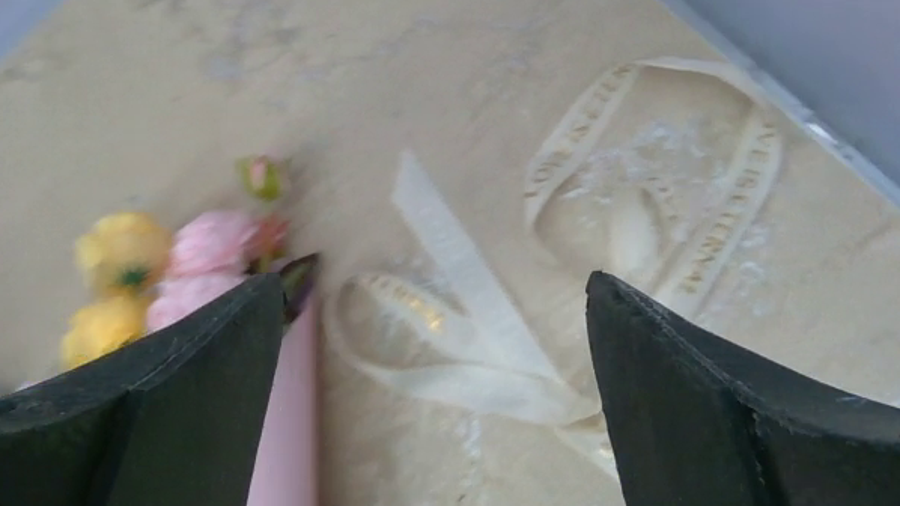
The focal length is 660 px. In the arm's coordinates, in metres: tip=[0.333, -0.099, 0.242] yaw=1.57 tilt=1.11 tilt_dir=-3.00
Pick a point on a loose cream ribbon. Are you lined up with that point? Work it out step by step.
Loose cream ribbon: at (634, 237)
Where the gripper would land if lowered vertically: (544, 366)
Error right in the image ≈ 0.054 m
Error up in the image ≈ 0.069 m
Image right, in the arm's axes = (cos(yaw), sin(yaw)) = (cos(1.57), sin(1.57)) = (0.001, 1.000)
Image up, in the arm's axes = (-sin(yaw), cos(yaw)) = (-1.000, 0.001)
Move = error right * image right + error up * image up = 0.054 * (0.001, 1.000) + 0.069 * (-1.000, 0.001) = (-0.069, 0.054) m
New position = tip + move = (0.333, -0.099) + (-0.069, 0.054) = (0.264, -0.045) m
Distance to move = sqrt((-0.069)^2 + 0.054^2) = 0.088 m
Lined up (within 0.02 m)? 0.088 >= 0.02, so no
